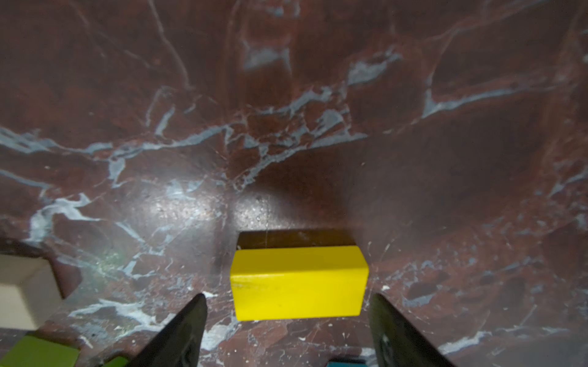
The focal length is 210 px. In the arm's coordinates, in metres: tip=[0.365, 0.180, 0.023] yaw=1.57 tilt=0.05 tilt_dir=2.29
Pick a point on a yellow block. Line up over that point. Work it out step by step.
Yellow block: pixel (299, 283)
Where the gripper would land: (288, 300)
Gap right in the picture ≈ 0.004 m
Gap up in the picture ≈ 0.010 m
Picture right, in the arm's axes = (cos(yaw), sin(yaw)) = (cos(1.57), sin(1.57)) = (0.001, 1.000)
Picture up, in the arm's axes = (-sin(yaw), cos(yaw)) = (-1.000, 0.001)
Move = gap right × picture right + gap up × picture up = 0.004 × (0.001, 1.000) + 0.010 × (-1.000, 0.001) = (-0.010, 0.004) m
Goal = tip + move = (0.365, 0.180) + (-0.010, 0.004) = (0.355, 0.184) m
Length of the move = √((-0.010)² + 0.004²) = 0.011 m
Lined up to begin with (within 0.02 m)? 0.011 < 0.02, so yes
